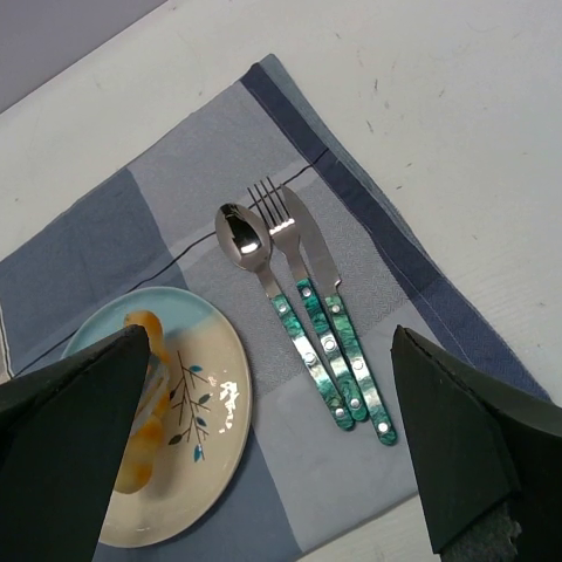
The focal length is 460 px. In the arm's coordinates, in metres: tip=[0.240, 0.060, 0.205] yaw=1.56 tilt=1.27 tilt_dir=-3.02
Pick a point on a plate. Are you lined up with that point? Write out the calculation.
Plate: pixel (208, 416)
Going straight down, the gripper lands at: (384, 403)
Offset right in the picture ≈ -0.138 m
Offset up in the picture ≈ -0.005 m
Picture right, in the arm's axes = (cos(yaw), sin(yaw)) = (cos(1.56), sin(1.56)) = (0.011, 1.000)
Picture up, in the arm's axes = (-sin(yaw), cos(yaw)) = (-1.000, 0.011)
Move = offset right · picture right + offset up · picture up = -0.138 · (0.011, 1.000) + (-0.005) · (-1.000, 0.011) = (0.003, -0.138) m
New position = tip + move = (0.240, 0.060) + (0.003, -0.138) = (0.243, -0.078) m
Distance to move = √(0.003² + (-0.138)²) = 0.138 m
Lined up (within 0.02 m)? 0.138 ≥ 0.02, so no
